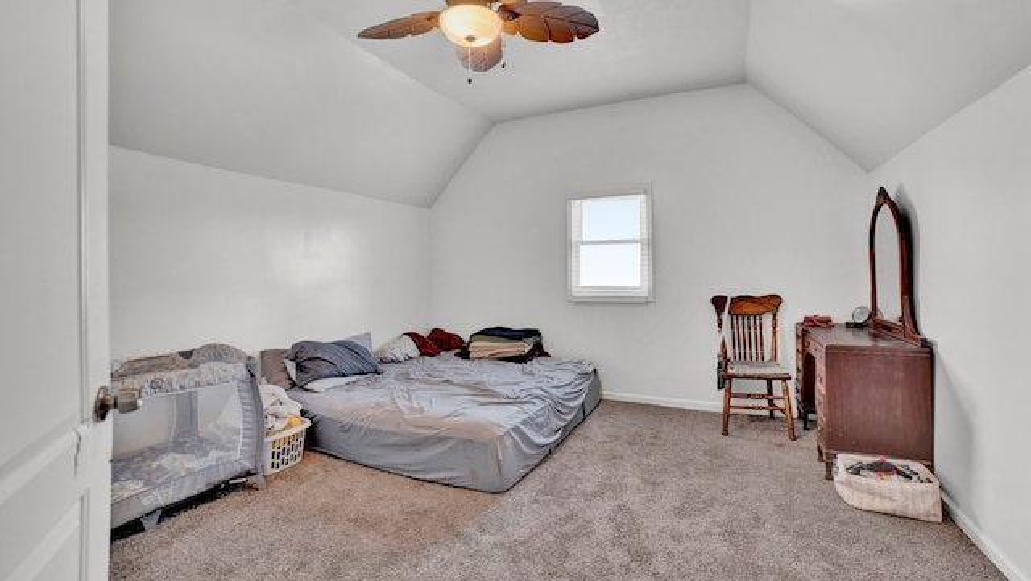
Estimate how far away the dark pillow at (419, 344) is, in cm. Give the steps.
Edges: (402, 334), (440, 352)
Physical span ≈ 43.0 cm
Apparent span = sqrt((440 - 402)^2 + (352 - 334)^2) = 42 px
Focal length ≈ 490 px
Depth = focal length * physical span / apparent span = 490 * 43.0 / 42 = 501.7 cm
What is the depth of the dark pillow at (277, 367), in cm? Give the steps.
Edges: (283, 348), (283, 389)
Physical span ≈ 30.7 cm
Apparent span = 389 - 348 = 41 px
Depth = focal length * physical span / apparent span = 490 * 30.7 / 41 = 366.9 cm
